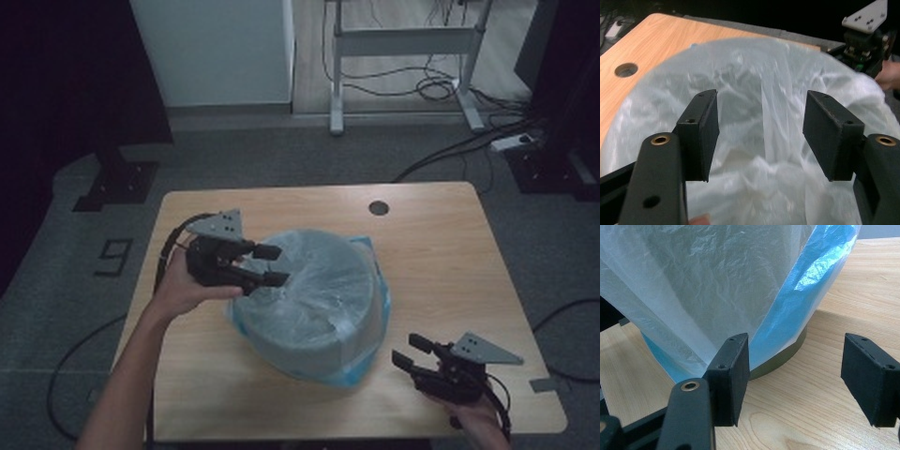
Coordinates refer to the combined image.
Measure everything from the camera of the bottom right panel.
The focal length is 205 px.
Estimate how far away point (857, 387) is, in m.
0.09
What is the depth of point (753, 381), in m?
0.22
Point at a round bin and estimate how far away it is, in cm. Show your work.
Position in the image: (787, 354)
Endpoints: (752, 379), (806, 336)
Size in pixels = √((806 − 752)² + (379 − 336)²) = 69 px
Real size ≈ 8.2 cm
Distance from the camera = focal length × real size / size in pixels = 205 × 8.2 / 69 = 24.4 cm
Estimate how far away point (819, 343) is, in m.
0.24
